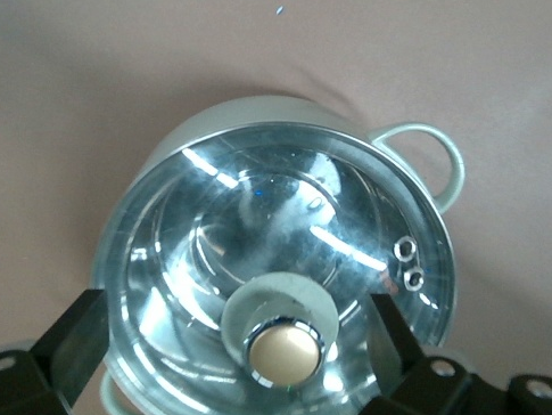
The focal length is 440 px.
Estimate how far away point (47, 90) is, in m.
0.38
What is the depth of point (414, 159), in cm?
41.1
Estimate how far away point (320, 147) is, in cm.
26.8
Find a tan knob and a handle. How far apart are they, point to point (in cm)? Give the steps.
Tan knob: at (283, 355), depth: about 23.2 cm
Handle: at (446, 198), depth: about 29.8 cm
Difference across the image: about 13.5 cm
Depth difference = 29.8 - 23.2 = 6.6 cm
Distance = sqrt(difference across the image^2 + depth difference^2) = sqrt(13.5^2 + 6.6^2) = 15.0 cm
